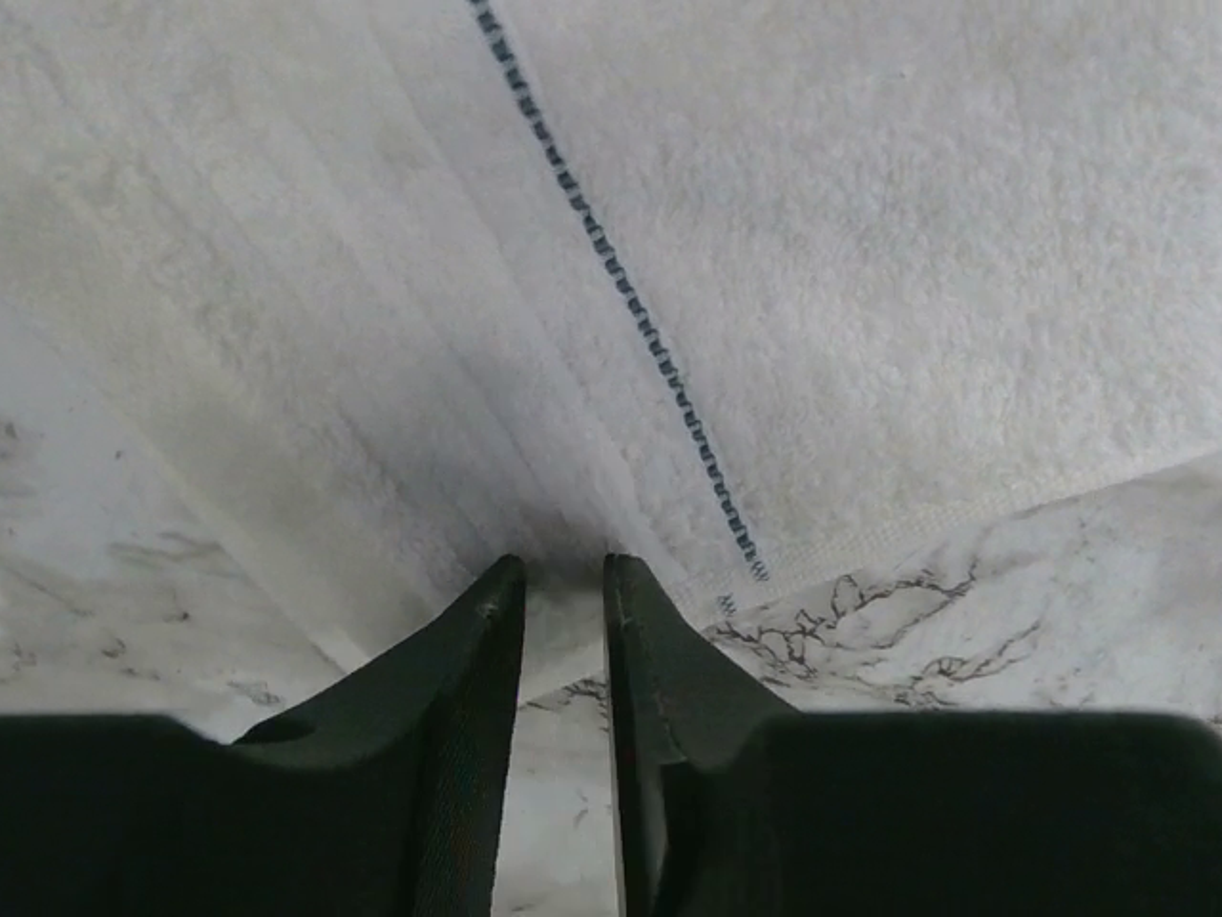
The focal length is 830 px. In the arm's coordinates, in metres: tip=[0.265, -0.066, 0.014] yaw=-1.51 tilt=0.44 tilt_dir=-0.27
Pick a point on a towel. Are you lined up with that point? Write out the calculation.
Towel: pixel (728, 287)
Going straight down, the gripper lands at: (559, 555)
Offset right in the picture: about 0.028 m
Offset up in the picture: about 0.049 m
Picture right, in the arm's axes = (cos(yaw), sin(yaw)) = (cos(-1.51), sin(-1.51)) = (0.061, -0.998)
Picture up, in the arm's axes = (-sin(yaw), cos(yaw)) = (0.998, 0.061)
Move = offset right * picture right + offset up * picture up = 0.028 * (0.061, -0.998) + 0.049 * (0.998, 0.061) = (0.051, -0.025) m
New position = tip + move = (0.265, -0.066) + (0.051, -0.025) = (0.316, -0.091) m
Length of the move = sqrt(0.051^2 + (-0.025)^2) = 0.057 m
Lined up (within 0.02 m)? 0.057 >= 0.02, so no
